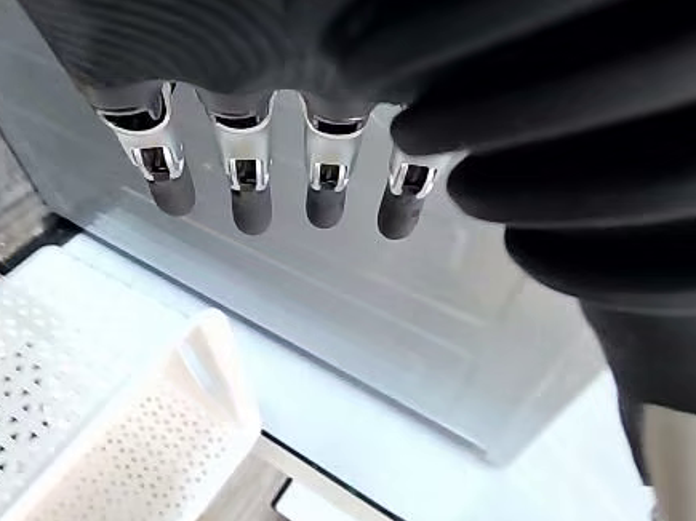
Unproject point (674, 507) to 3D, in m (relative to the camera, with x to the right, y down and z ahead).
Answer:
(0.062, 0.047, 0.089)

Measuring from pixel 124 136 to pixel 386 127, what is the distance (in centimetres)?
25.6

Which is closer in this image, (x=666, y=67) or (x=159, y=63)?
(x=666, y=67)

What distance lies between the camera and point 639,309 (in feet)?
0.198

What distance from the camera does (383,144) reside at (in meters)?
0.368

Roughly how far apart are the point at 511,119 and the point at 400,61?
15mm

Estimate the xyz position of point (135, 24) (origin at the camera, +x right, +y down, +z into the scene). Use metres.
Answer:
(-0.029, -0.032, 0.066)

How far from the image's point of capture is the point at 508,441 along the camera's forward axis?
607 mm

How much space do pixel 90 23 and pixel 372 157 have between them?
323mm

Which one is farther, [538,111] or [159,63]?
[159,63]

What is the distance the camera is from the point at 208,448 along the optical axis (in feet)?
1.686

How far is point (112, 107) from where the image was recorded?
0.310 ft

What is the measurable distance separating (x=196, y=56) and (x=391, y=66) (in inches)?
1.18

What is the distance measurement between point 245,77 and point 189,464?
520 mm

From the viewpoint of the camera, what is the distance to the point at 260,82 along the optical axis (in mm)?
75

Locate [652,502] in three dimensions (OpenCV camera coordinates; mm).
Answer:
(373, 298, 578)

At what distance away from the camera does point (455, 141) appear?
2.53 inches

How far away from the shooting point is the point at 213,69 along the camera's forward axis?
2.87 inches

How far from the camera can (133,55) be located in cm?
7.2

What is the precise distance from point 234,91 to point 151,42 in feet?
0.046
